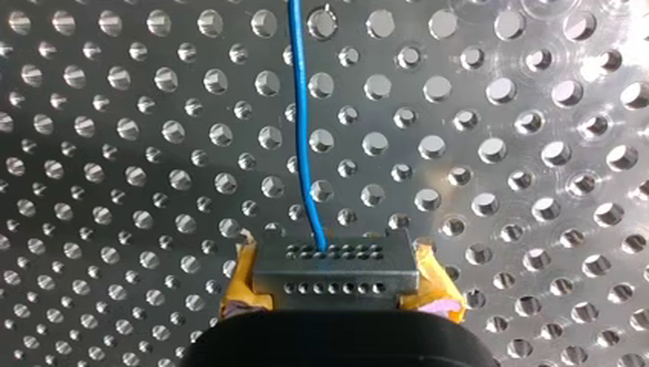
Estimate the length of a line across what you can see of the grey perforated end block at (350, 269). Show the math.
Real size ≈ 4.0 cm
Edges: (254, 269), (417, 269)
Size in pixels = 417 − 254 = 163 px
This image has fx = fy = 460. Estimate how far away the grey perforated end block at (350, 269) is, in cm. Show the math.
Depth = focal length × real size / size in pixels = 460 × 4.0 / 163 = 11.3 cm
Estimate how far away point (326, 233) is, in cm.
18.4
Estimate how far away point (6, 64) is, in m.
0.19
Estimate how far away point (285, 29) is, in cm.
15.8
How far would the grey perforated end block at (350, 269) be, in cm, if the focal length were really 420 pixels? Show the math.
Depth = focal length × real size / size in pixels = 420 × 4.0 / 163 = 10.3 cm
